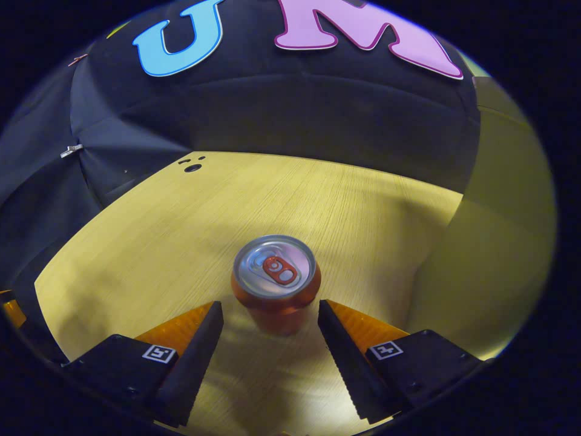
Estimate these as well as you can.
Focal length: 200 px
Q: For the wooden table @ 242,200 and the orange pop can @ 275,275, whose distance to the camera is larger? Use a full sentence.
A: In terms of distance to the camera, between the wooden table @ 242,200 and the orange pop can @ 275,275 the larger belongs to the wooden table.
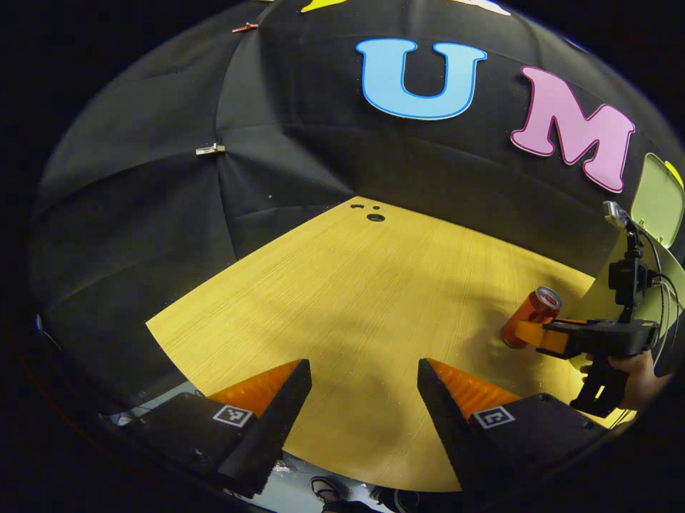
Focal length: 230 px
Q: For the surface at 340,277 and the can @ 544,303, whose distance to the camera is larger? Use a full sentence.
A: In terms of distance to the camera, between the surface at 340,277 and the can @ 544,303 the larger belongs to the surface at 340,277.
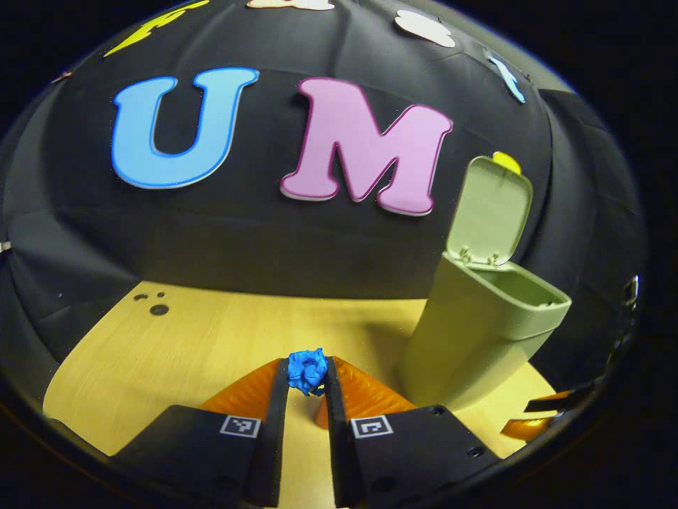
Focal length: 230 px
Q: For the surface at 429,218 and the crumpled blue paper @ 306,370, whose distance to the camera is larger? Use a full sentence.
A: In terms of distance to the camera, between the surface at 429,218 and the crumpled blue paper @ 306,370 the larger belongs to the surface at 429,218.
